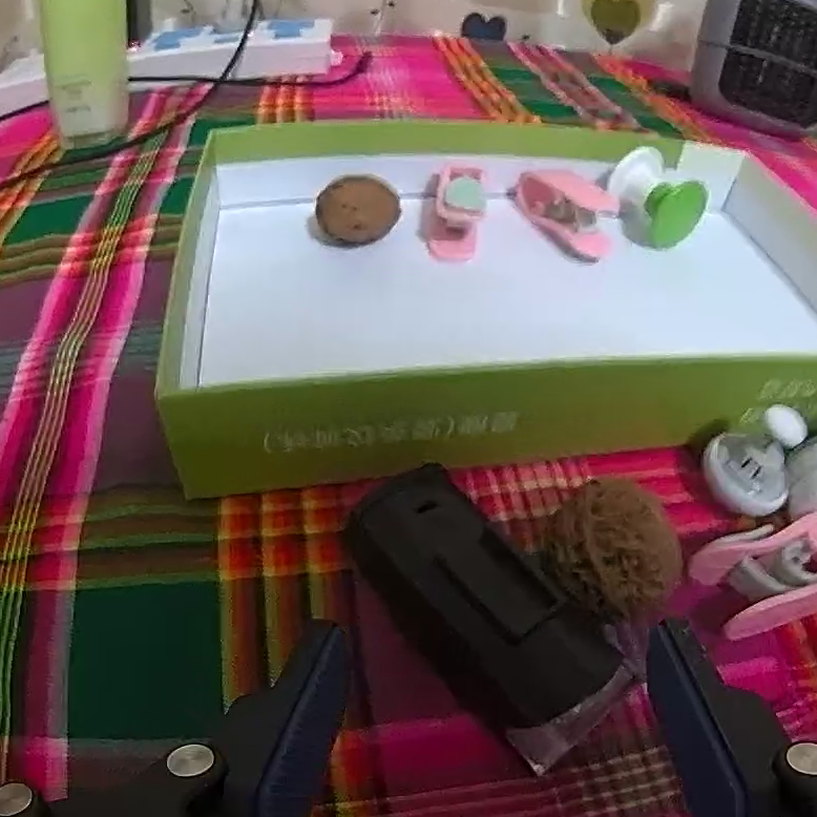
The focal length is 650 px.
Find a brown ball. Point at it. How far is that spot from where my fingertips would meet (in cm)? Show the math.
Where the fingertips would meet: at (496, 636), depth ≈ 13.1 cm
Brown ball: at (611, 542), depth ≈ 12.9 cm
Ahead = object depth − fingertip depth = 12.9 − 13.1 = -0.2 cm
Right of the fingertips ≈ 2.3 cm
Down from the fingertips ≈ -2.0 cm
Total distance = √(ahead² + right² + down²) = √((-0.2)² + 2.3² + (-2.0)²) = 3.1 cm
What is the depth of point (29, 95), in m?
0.296
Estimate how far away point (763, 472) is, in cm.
16.1
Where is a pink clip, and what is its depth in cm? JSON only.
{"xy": [559, 201], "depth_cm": 23.5}
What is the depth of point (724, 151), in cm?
26.6
